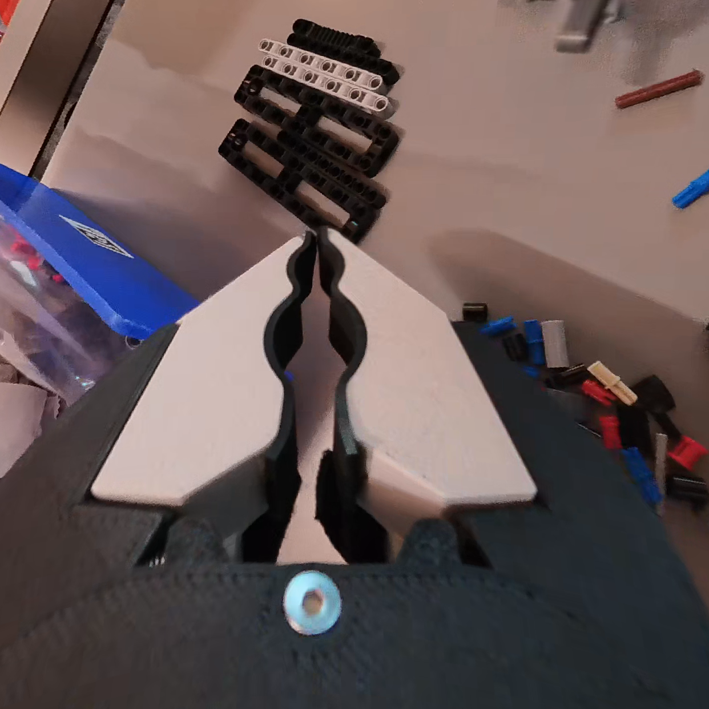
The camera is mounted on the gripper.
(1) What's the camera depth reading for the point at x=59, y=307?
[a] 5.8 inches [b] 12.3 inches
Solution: a
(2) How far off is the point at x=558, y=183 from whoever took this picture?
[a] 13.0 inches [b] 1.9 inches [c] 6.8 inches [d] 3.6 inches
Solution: c
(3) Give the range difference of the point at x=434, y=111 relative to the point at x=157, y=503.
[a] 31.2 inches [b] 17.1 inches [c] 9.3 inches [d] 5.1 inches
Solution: d
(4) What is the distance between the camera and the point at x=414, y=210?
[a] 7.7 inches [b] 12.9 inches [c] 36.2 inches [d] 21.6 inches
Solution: a
